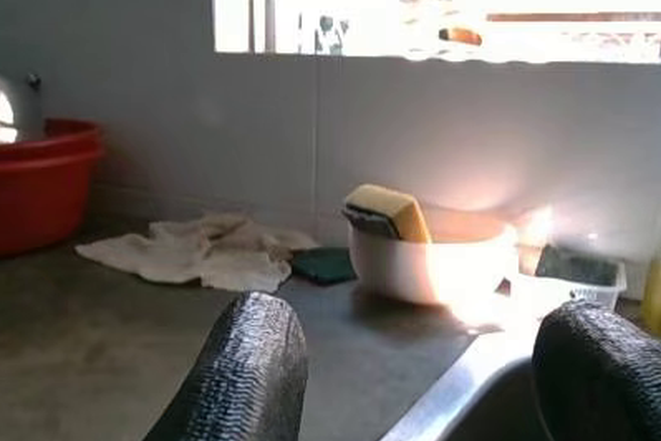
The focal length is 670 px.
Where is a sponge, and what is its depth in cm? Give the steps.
Pixel: (380, 211)
Edges: (384, 236), (395, 191)
Span in pixels = √((395 − 384)² + (236 − 191)²) = 46 px
Actual span ≈ 3.6 cm
Distance = focal length × actual span ÷ span in pixels = 670 × 3.6 ÷ 46 = 52.4 cm
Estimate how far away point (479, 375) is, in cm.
41.5
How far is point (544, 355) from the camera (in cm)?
10.0
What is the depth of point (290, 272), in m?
0.61
